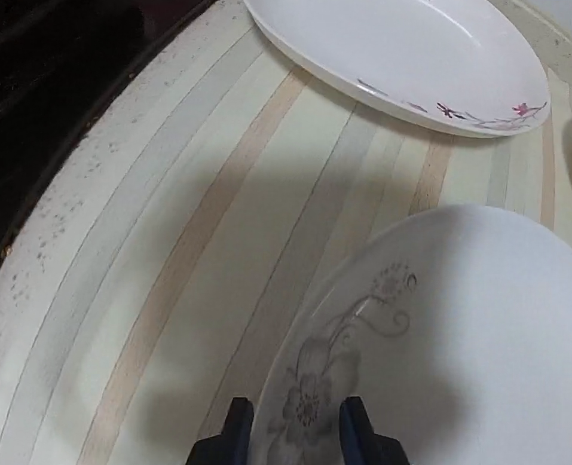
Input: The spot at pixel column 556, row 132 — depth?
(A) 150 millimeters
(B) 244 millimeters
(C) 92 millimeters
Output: B
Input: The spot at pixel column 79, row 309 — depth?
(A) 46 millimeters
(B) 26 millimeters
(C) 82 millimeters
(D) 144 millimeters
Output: D
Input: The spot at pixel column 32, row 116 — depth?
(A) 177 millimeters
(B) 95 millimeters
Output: A
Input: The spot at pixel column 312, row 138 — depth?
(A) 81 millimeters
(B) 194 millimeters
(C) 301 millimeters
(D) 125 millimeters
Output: B
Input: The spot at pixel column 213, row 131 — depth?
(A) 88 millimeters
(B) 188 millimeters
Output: B
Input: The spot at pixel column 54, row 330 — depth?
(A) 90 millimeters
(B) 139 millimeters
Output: B
